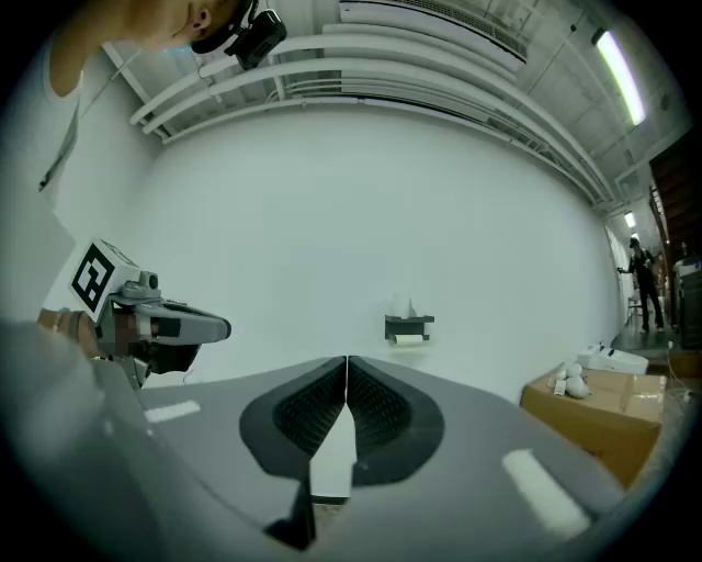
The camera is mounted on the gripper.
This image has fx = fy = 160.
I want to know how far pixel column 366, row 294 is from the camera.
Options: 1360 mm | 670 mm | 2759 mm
670 mm

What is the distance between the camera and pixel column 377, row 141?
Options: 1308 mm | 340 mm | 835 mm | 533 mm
835 mm

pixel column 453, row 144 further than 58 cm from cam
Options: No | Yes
Yes

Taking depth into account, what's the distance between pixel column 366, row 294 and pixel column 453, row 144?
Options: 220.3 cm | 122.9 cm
122.9 cm

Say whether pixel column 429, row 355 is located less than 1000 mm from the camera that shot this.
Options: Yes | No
Yes

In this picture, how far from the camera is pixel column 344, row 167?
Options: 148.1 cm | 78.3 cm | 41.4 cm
78.3 cm

